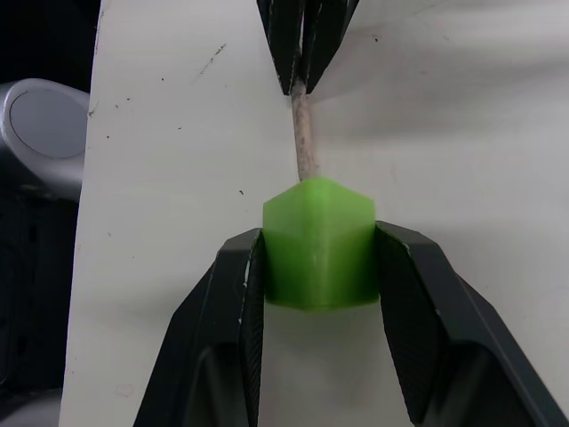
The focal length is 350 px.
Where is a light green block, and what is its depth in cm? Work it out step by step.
Position in the image: (318, 224)
Edges: (316, 178), (322, 310)
Span in pixels = √((322 − 316)² + (310 − 178)²) = 132 px
Real span ≈ 3.1 cm
Depth = focal length × real span ÷ span in pixels = 350 × 3.1 ÷ 132 = 8.2 cm
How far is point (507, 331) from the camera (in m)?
0.06
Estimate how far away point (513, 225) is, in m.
0.10
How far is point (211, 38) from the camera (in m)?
0.13
